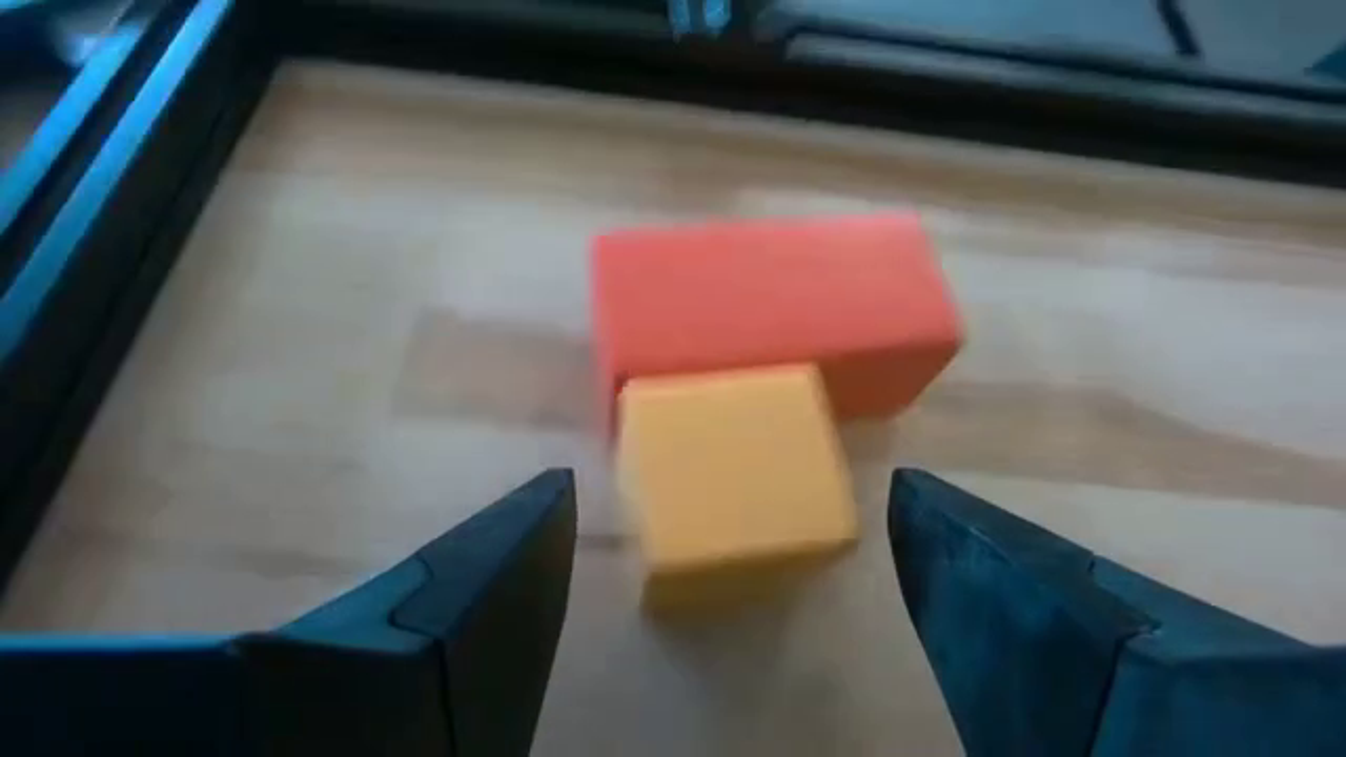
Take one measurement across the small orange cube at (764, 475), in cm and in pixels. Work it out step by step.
True size ≈ 3.3 cm
Opposite edges: (629, 504), (841, 459)
Size in the image = √((841 − 629)² + (504 − 459)²) = 217 px
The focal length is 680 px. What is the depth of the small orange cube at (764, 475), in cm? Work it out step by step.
Depth = focal length × true size ÷ size in the image = 680 × 3.3 ÷ 217 = 10.3 cm
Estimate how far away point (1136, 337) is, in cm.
16.2
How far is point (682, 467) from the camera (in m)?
0.10
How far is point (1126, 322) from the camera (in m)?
0.16
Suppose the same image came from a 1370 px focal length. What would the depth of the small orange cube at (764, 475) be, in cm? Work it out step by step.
Depth = focal length × true size ÷ size in the image = 1370 × 3.3 ÷ 217 = 20.8 cm
